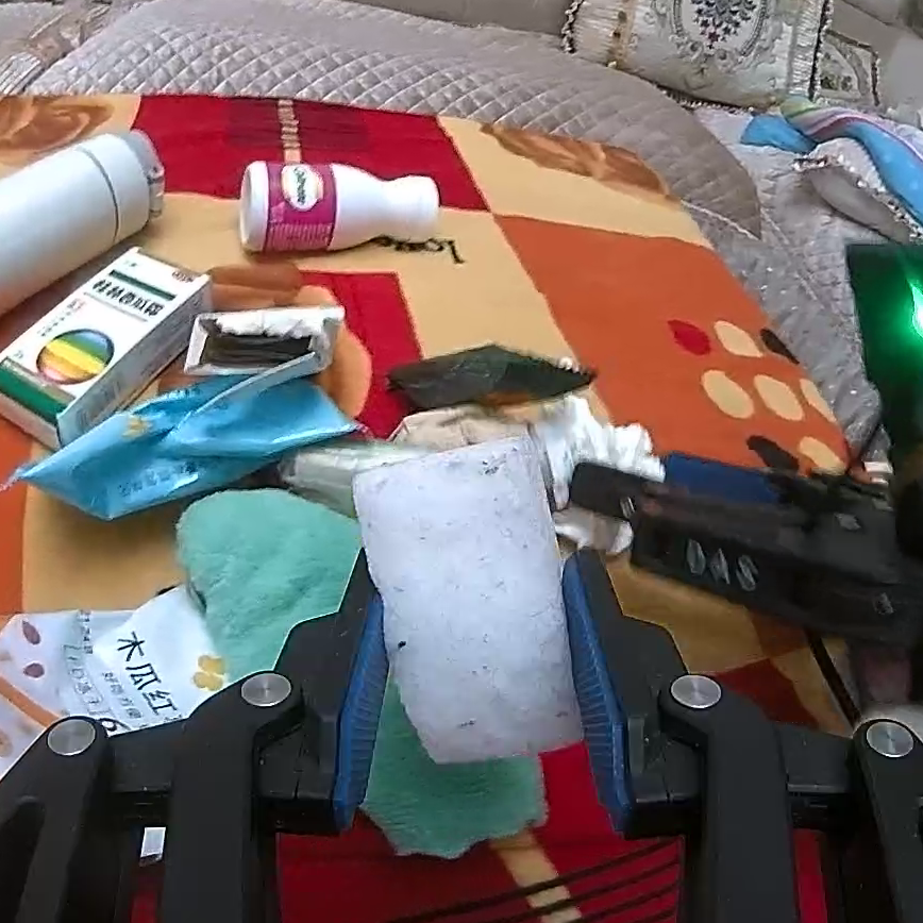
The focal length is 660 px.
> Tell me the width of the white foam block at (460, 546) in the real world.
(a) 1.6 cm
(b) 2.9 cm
(b) 2.9 cm
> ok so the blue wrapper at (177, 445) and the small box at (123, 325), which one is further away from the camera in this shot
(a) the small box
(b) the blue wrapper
(a) the small box
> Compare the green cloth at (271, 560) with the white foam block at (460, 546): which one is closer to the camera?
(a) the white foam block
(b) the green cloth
(a) the white foam block
